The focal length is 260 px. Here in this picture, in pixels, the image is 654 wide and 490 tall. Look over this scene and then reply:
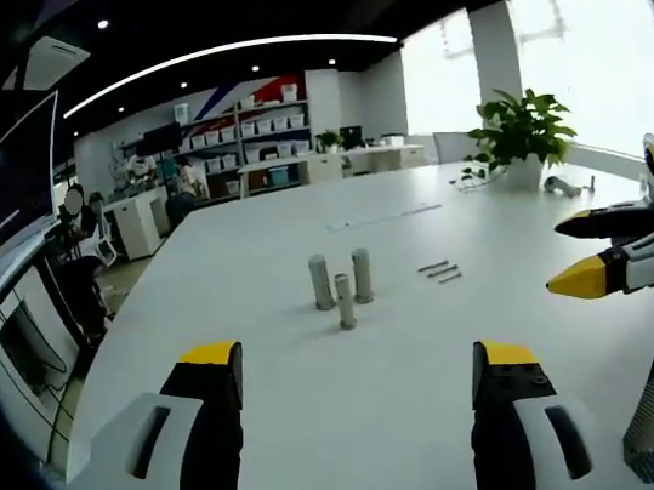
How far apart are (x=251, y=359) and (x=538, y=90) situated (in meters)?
2.964

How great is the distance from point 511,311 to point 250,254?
1.443 feet

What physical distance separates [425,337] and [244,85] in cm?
575.4

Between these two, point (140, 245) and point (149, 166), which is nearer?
point (140, 245)

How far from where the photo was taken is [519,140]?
0.596 meters

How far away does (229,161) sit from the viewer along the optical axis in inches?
183.12

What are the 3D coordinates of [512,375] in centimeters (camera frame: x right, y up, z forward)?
(6.5, -4.9, 6.6)

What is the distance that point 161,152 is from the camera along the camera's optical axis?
299.3 cm

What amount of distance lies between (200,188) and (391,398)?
443.6cm

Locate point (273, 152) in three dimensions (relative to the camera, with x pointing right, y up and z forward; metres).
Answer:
(-1.079, 1.811, 4.778)

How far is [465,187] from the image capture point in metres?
0.752

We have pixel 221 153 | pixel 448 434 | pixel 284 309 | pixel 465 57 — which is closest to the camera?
pixel 448 434

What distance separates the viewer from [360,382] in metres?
0.196

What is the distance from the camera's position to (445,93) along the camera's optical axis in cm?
293.9

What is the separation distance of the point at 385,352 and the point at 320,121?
5388 millimetres

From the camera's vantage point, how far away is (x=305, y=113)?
189.23 inches

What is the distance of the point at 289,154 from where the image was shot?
4833 mm

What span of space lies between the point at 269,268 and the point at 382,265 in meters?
0.183

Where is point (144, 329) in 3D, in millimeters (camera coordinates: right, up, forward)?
(-262, -122, 286)

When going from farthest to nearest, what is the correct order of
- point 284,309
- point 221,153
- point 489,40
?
point 221,153 → point 489,40 → point 284,309

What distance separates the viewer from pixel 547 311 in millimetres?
205

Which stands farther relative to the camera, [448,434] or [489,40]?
[489,40]

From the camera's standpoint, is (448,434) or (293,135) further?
(293,135)
